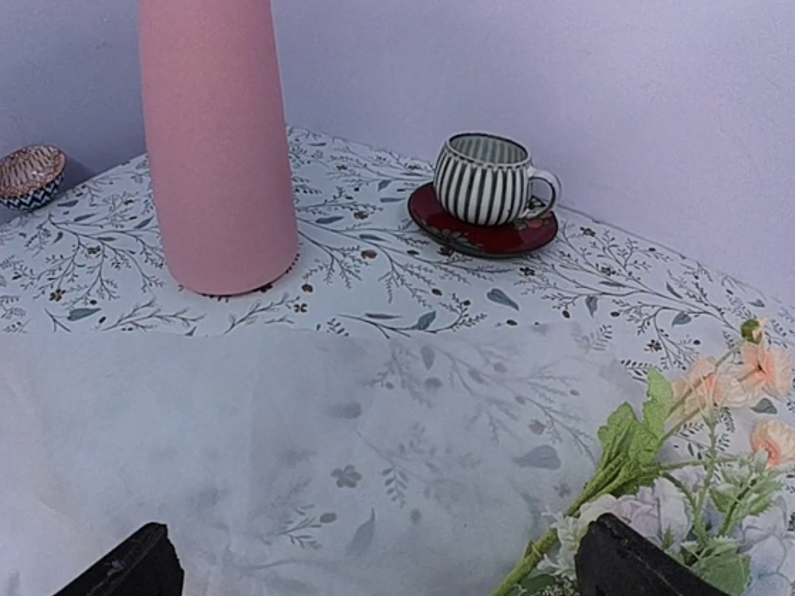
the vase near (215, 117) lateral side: Left
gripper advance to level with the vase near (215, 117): 10.4 inches
